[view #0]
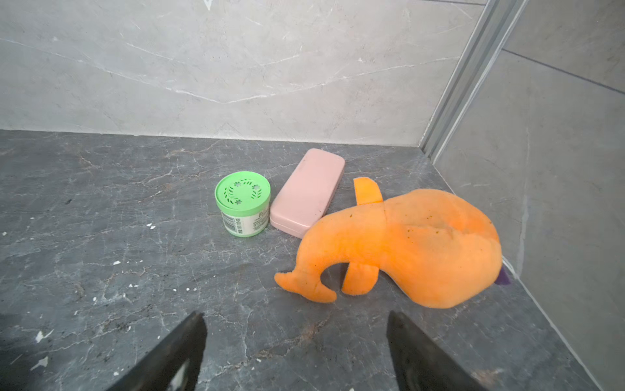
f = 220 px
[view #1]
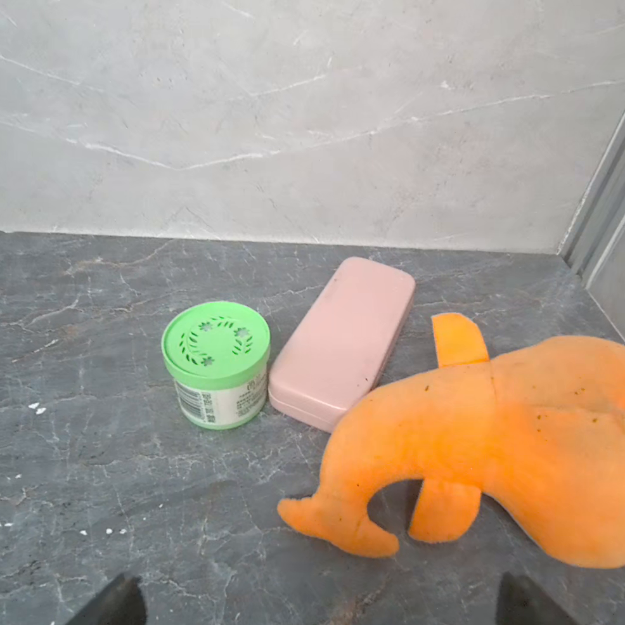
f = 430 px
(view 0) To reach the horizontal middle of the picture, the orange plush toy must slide left.
